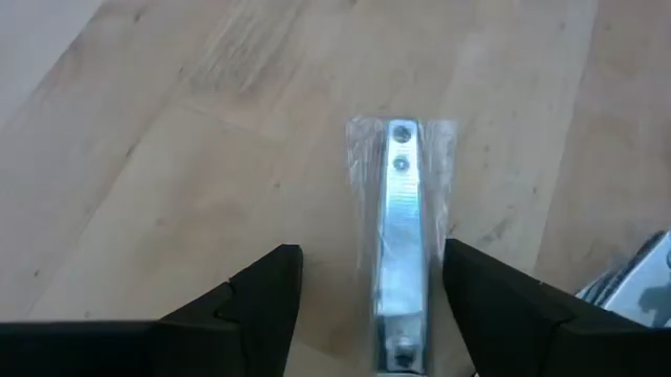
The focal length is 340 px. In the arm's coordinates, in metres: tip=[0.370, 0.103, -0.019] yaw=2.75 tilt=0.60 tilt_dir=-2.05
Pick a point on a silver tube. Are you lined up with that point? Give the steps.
Silver tube: pixel (399, 241)
Going straight down, the gripper lands at: (369, 251)
Offset right in the picture: about 0.007 m
Offset up in the picture: about 0.002 m
Picture right, in the arm's axes = (cos(yaw), sin(yaw)) = (cos(2.75), sin(2.75)) = (-0.924, 0.382)
Picture up, in the arm's axes = (-sin(yaw), cos(yaw)) = (-0.382, -0.924)
Move = offset right * picture right + offset up * picture up = 0.007 * (-0.924, 0.382) + 0.002 * (-0.382, -0.924) = (-0.007, 0.001) m
Target = tip + move = (0.370, 0.103) + (-0.007, 0.001) = (0.363, 0.104) m
Distance to move = sqrt((-0.007)^2 + 0.001^2) = 0.007 m
Lined up (within 0.02 m)? 0.007 < 0.02, so yes
